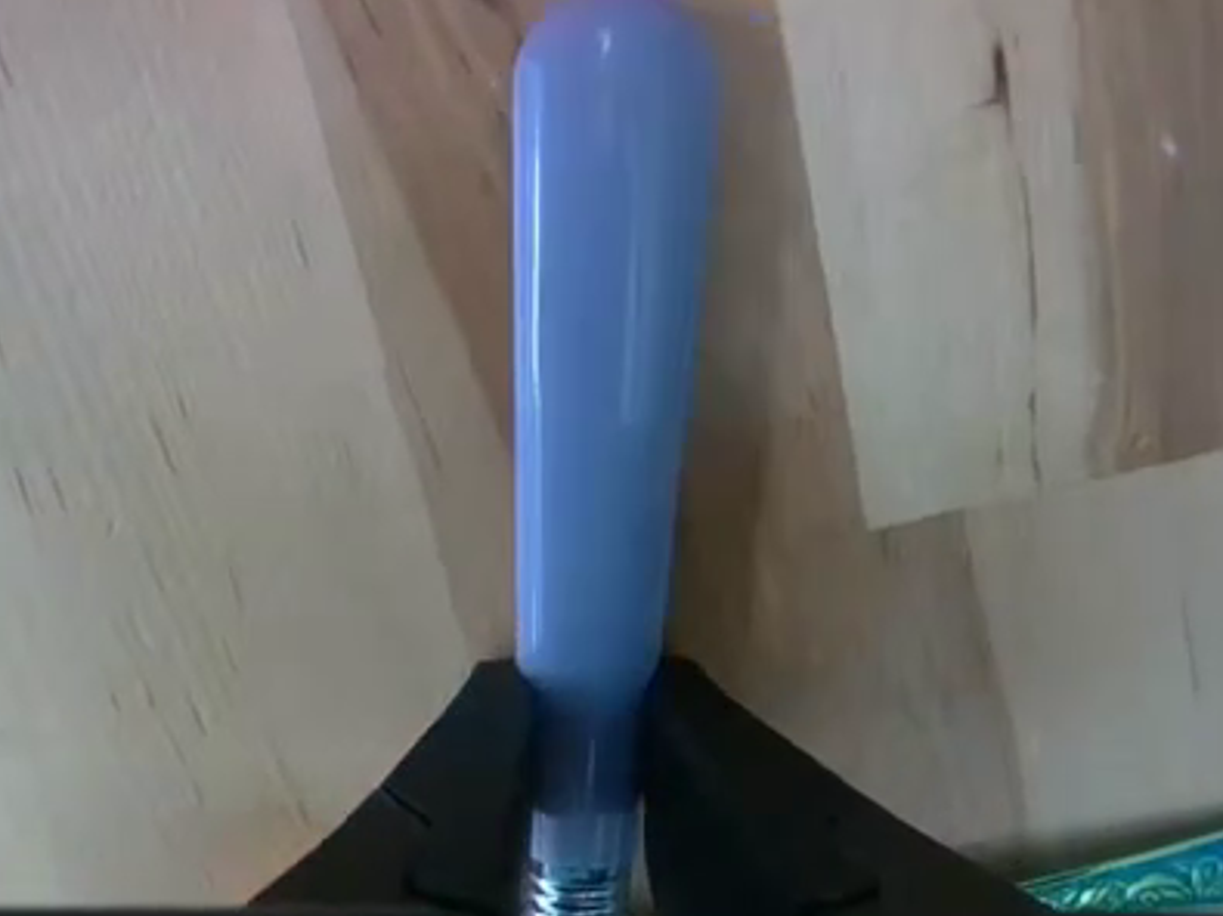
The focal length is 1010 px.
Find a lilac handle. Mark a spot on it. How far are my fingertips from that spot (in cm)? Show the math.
Where the fingertips would meet: pixel (595, 715), depth ≈ 11.0 cm
Lilac handle: pixel (614, 66), depth ≈ 7.5 cm
Forward = object depth - fingertip depth = 7.5 - 11.0 = -3.5 cm
Right of the fingertips ≈ -0.2 cm
Down from the fingertips ≈ -5.5 cm
Straight-line distance = √(forward² + right² + down²) = √((-3.5)² + (-0.2)² + (-5.5)²) = 6.5 cm
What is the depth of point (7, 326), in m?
0.09
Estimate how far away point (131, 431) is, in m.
0.10
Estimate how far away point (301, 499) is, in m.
0.10
